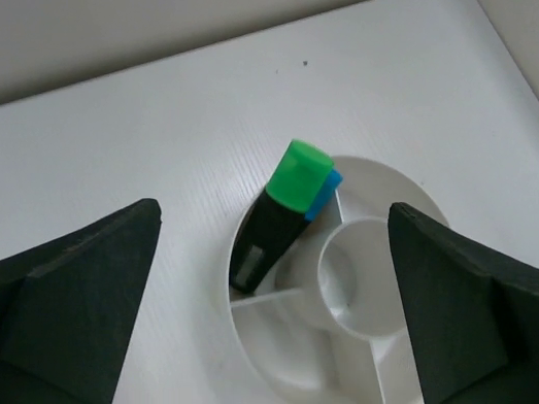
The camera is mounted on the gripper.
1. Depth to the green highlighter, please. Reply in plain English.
The camera is 22.7 centimetres from the green highlighter.
